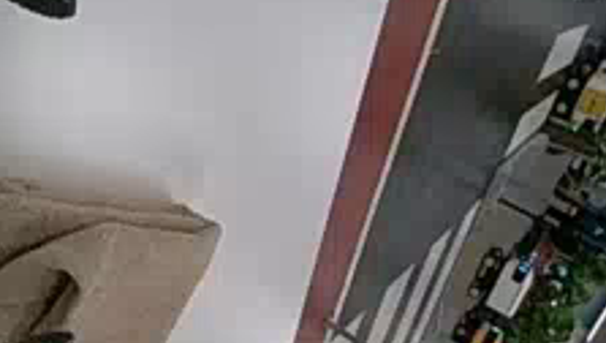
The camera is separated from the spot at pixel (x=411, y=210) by 13.8 ft.
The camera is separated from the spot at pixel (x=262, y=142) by 1.6 ft.
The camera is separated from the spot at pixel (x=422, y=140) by 12.2 ft.
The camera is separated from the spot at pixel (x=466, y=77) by 12.8 ft.
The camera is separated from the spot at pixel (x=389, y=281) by 15.1 ft.
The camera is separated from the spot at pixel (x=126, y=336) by 1.3 ft.
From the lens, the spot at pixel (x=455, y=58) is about 11.7 ft away.
